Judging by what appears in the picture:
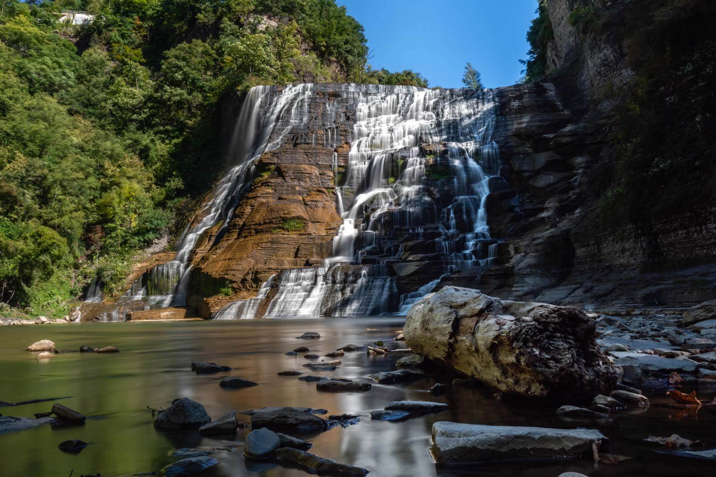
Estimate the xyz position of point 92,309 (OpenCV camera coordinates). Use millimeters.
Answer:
(-14074, 3771, 25016)

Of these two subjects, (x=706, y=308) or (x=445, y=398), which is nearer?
(x=445, y=398)

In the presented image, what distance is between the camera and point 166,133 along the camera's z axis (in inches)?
1639

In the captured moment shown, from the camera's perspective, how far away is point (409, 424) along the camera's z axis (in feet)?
10.7

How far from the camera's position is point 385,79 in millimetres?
51969

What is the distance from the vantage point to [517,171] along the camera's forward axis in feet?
85.1

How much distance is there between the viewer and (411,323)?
5539mm

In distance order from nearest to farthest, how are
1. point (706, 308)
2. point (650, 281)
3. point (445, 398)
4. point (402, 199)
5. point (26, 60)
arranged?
point (445, 398) < point (706, 308) < point (650, 281) < point (402, 199) < point (26, 60)

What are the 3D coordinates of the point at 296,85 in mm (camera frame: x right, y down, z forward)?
(-4735, -11899, 36594)

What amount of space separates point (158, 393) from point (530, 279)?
14.2 meters

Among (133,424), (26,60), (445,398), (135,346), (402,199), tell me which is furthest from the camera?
(26,60)

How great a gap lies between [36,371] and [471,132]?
30455mm

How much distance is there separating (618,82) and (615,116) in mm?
5824

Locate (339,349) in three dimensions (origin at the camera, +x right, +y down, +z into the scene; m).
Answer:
(-0.28, 1.70, 7.19)

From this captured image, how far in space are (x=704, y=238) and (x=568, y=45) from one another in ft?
86.5

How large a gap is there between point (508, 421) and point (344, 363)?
3.25m

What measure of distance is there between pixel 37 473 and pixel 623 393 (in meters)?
3.90

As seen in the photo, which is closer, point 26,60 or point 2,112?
point 2,112

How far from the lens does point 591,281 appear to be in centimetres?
1412

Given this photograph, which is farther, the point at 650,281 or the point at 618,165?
the point at 618,165

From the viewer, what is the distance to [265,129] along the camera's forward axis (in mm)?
35688

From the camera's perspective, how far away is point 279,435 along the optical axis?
281 centimetres

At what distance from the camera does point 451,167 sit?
27969 millimetres
